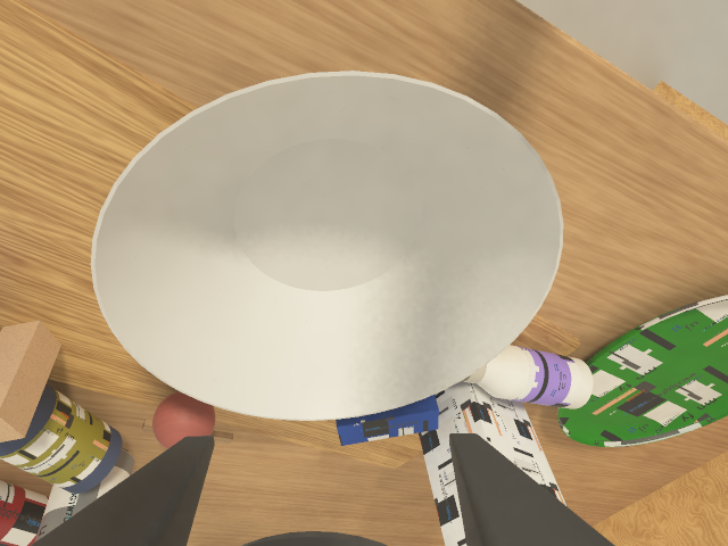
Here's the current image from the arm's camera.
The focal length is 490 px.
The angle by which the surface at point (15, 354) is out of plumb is 0 deg.
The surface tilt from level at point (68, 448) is 51 deg.
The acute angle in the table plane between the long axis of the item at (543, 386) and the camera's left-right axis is 24 deg.
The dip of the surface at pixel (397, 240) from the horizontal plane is 0 deg.
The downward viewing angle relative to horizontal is 46 deg.
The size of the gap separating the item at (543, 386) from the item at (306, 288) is 2.4 in.
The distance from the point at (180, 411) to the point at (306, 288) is 6.0 in.
